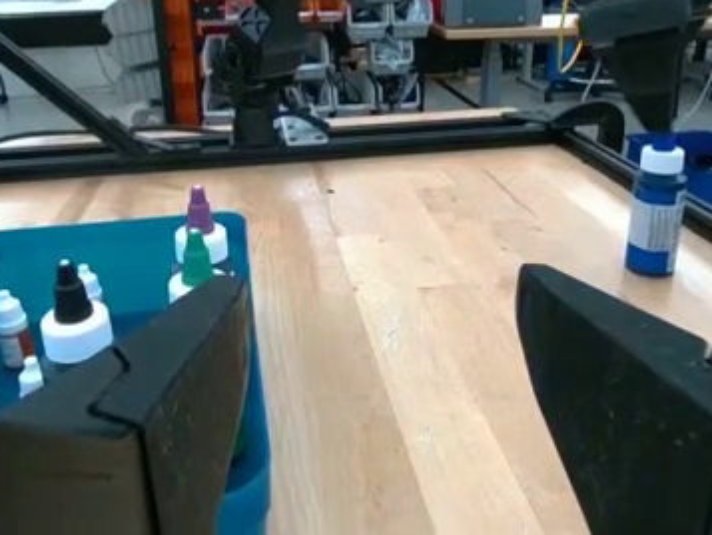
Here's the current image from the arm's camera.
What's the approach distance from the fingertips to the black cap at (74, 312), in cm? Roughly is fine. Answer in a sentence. Along the tool axis, the black cap at (74, 312) sits beyond the tool tip by 13 cm.
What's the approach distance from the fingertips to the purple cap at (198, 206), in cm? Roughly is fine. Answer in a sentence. Along the tool axis, the purple cap at (198, 206) sits beyond the tool tip by 22 cm.
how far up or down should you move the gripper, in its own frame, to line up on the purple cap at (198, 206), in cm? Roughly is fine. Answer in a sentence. For the arm to point straight at the purple cap at (198, 206), its up/down shift in the tool frame is 8 cm down.
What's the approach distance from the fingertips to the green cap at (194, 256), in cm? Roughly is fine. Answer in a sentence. Along the tool axis, the green cap at (194, 256) sits beyond the tool tip by 16 cm.
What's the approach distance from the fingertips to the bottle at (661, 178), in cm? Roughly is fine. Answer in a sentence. Along the tool axis, the bottle at (661, 178) sits beyond the tool tip by 33 cm.
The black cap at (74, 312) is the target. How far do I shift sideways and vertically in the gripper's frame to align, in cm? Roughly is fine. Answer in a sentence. The alignment correction needed for the black cap at (74, 312) in the tool frame is 11 cm to the left and 9 cm down.
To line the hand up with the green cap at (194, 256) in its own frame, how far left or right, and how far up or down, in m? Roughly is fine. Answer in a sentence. The in-plane displacement from the gripper axis to the green cap at (194, 256) amounts to 0.07 m to the left and 0.08 m down.
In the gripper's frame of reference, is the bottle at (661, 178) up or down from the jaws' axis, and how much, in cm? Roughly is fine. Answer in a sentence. The up/down offset of the bottle at (661, 178) from the tool axis, in the tool frame, is 10 cm down.
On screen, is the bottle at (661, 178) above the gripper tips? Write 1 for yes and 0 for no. 1.
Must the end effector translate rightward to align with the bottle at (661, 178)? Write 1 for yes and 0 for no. 1
